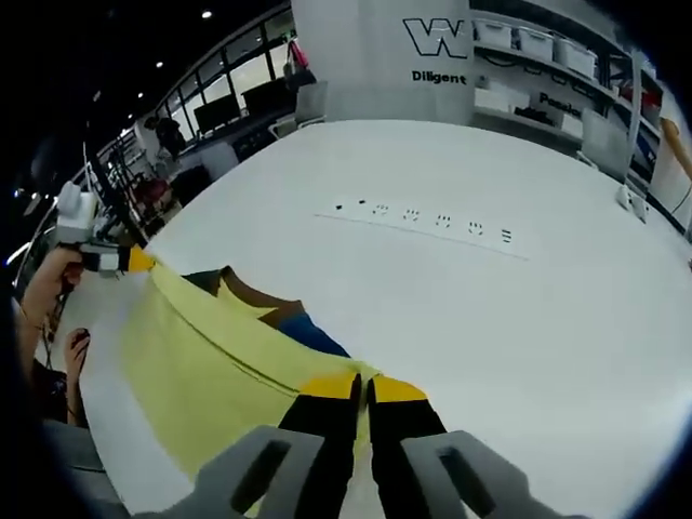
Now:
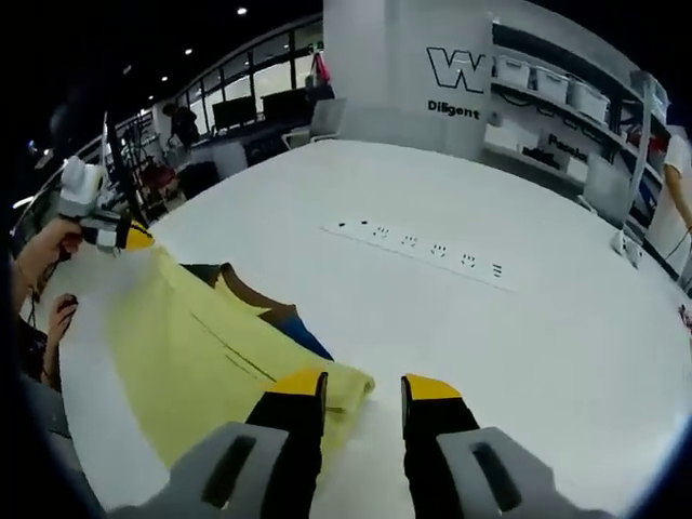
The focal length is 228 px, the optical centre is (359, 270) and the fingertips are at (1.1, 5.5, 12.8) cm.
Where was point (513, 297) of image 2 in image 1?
[522, 262]
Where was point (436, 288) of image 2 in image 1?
[444, 261]
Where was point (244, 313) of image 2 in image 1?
[249, 316]
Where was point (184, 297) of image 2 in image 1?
[188, 311]
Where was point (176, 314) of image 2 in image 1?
[183, 329]
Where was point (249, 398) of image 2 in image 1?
[266, 407]
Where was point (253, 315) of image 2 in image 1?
[257, 318]
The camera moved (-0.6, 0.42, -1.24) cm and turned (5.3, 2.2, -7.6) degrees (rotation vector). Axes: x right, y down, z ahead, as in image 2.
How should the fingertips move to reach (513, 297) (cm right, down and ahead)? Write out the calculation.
Match in image 1: (522, 262)
Lens distortion: too large to triangulate
Estimated depth ≈ 22.7 cm
Right of the camera ≈ 18.3 cm
Down from the camera ≈ 3.3 cm
From the fingertips = (right, down, depth) − fingertips = (18.3, 3.3, 22.7) − (1.1, 5.5, 12.8) = (17.2, -2.2, 9.9) cm
Would closing now pinch that exact spot? no
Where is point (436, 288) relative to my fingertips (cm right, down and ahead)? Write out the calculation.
Match in image 1: (444, 261)
Lens distortion: small
Corrected for the turn = (444, 261) rotated by (-5.3, -2.2, 7.6) degrees = (433, 293)
Shift in y = 293 − 288 = 5 px, too small to triangulate
Estimated depth ≈ 24.2 cm
Right of the camera ≈ 8.4 cm
Down from the camera ≈ 1.9 cm
From the fingertips = (right, down, depth) − fingertips = (8.4, 1.9, 24.2) − (1.1, 5.5, 12.8) = (7.3, -3.6, 11.4) cm
Would closing now pinch that exact spot? no
